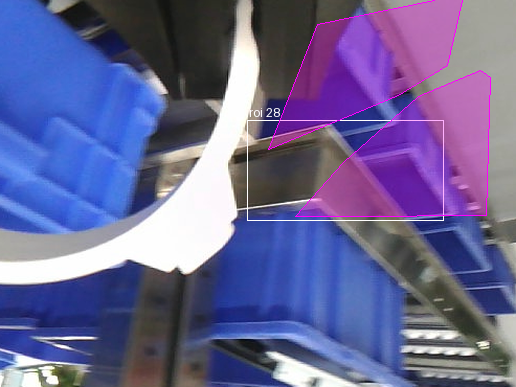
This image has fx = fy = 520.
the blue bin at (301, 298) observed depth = 57 centimeters
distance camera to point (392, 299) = 79 centimeters
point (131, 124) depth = 45 centimeters
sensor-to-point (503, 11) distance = 128 centimeters
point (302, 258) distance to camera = 59 centimeters
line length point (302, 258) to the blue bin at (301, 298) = 5 centimeters
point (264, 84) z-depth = 11 centimeters
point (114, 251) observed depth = 11 centimeters
